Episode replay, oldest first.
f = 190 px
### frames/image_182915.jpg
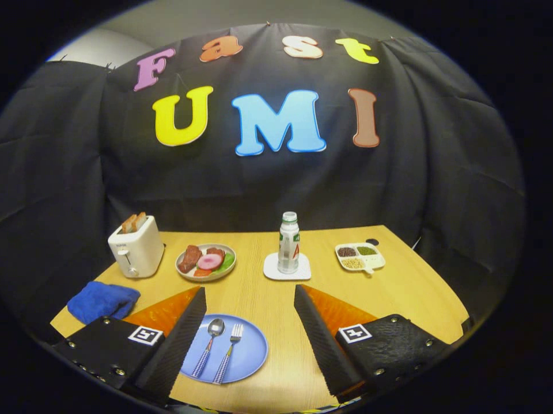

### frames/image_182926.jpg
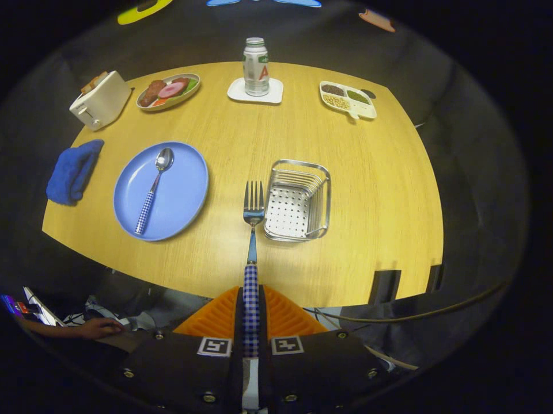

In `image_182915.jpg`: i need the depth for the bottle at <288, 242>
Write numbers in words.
fifty centimetres
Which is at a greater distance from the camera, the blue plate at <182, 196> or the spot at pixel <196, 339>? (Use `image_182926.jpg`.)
the blue plate at <182, 196>
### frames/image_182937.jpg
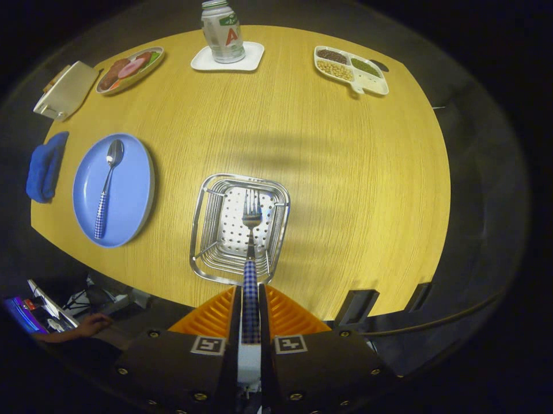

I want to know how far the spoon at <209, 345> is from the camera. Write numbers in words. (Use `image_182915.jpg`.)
twenty-five centimetres
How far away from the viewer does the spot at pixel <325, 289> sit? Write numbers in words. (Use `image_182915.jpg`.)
forty-five centimetres
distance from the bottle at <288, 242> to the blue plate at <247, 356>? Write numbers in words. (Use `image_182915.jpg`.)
thirty-four centimetres
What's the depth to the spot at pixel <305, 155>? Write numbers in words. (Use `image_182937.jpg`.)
twenty-six centimetres
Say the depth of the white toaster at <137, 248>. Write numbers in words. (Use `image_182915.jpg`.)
forty-two centimetres
